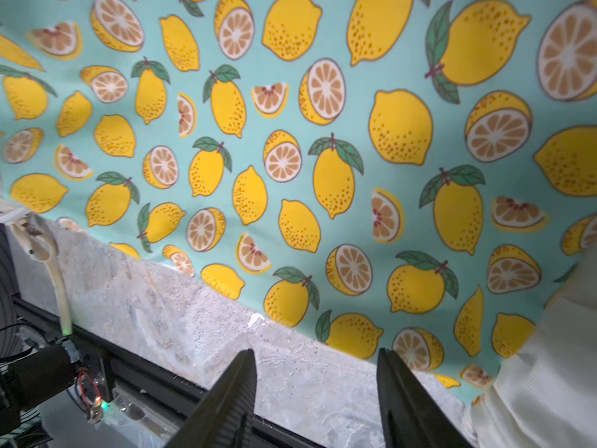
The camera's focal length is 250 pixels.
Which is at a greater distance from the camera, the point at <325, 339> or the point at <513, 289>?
point at <325, 339>
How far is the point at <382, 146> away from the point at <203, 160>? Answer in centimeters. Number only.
10.1
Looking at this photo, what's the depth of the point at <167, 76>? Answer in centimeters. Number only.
14.4
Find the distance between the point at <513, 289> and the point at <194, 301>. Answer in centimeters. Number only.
23.4
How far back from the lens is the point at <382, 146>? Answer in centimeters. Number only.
11.2
